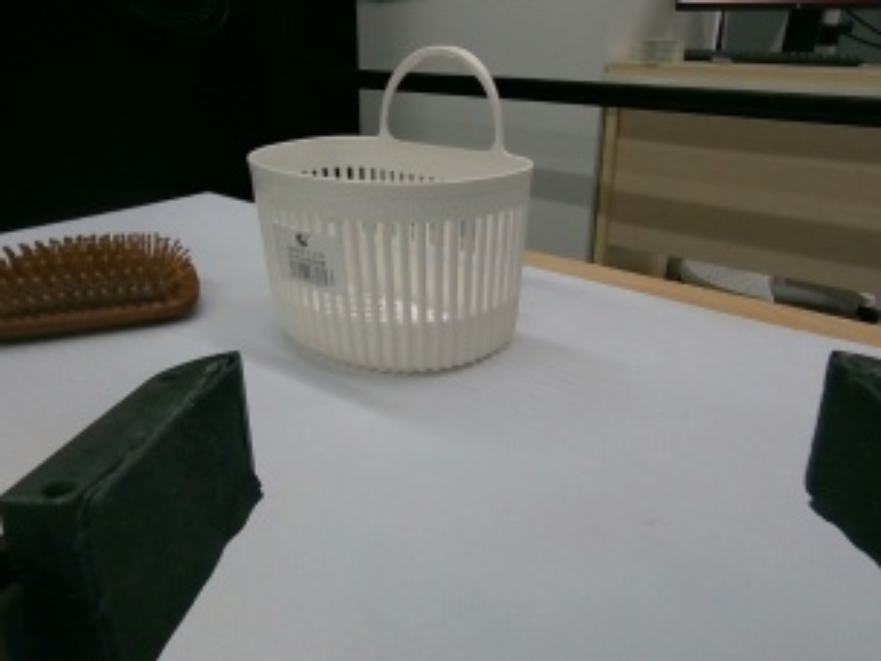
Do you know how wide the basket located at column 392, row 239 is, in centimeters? 14.1 cm
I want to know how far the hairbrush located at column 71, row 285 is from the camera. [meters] 0.381 m
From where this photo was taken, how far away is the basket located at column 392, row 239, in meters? 0.294 m
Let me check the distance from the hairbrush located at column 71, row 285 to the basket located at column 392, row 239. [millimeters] 225 mm
